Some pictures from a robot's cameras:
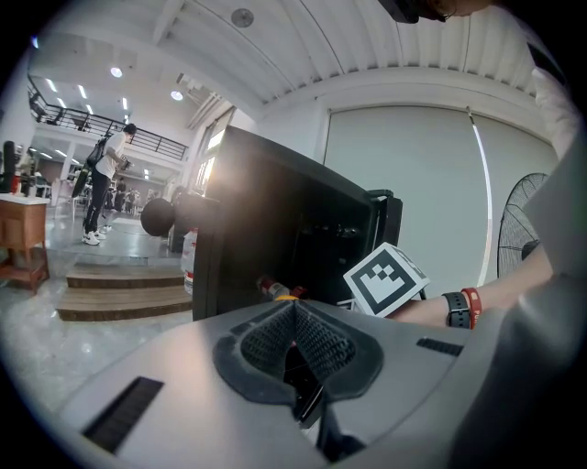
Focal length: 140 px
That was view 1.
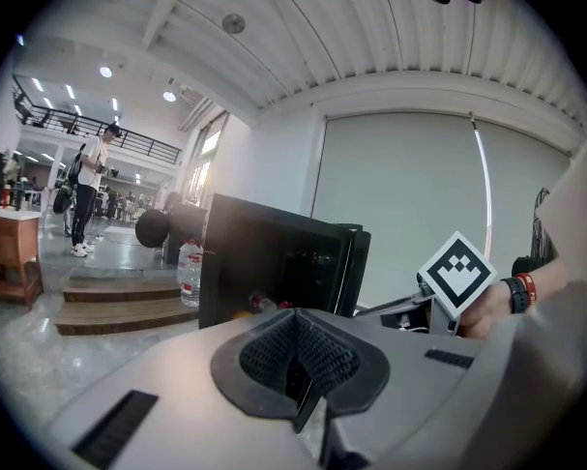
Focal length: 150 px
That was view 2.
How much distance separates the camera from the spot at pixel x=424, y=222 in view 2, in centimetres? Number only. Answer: 108.1
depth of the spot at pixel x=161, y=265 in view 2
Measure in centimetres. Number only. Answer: 158.7
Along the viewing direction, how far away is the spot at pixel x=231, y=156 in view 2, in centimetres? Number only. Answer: 248.5
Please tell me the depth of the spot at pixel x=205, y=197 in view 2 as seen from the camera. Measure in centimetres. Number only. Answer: 291.4
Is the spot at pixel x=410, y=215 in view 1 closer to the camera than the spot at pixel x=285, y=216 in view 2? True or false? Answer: false
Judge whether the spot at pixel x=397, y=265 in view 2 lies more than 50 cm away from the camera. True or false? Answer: true
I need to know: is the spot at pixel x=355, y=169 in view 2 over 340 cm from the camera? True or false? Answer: false
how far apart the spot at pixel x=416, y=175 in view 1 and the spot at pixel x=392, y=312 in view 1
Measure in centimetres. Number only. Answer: 159.7
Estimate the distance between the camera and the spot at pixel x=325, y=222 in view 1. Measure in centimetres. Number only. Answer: 41.4
